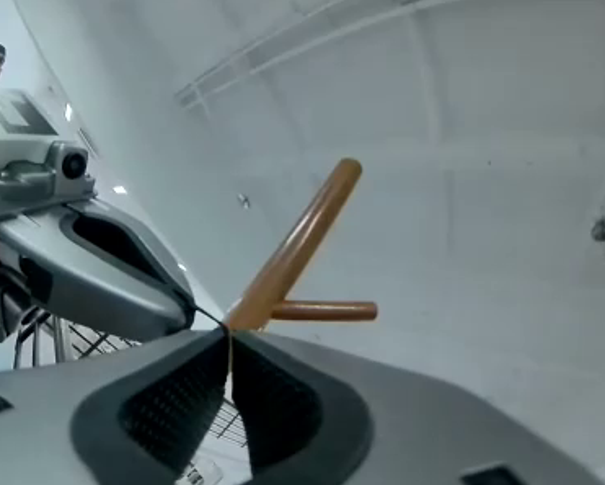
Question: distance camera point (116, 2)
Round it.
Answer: 5 feet

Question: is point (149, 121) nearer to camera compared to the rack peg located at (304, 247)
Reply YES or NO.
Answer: NO

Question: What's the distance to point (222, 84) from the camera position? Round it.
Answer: 8 feet

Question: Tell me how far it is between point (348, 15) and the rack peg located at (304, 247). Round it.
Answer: 7 feet

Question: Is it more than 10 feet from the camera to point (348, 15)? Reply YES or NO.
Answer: NO

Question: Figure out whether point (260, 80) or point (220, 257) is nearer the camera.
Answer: Point (260, 80)

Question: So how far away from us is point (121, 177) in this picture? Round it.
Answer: 9 feet

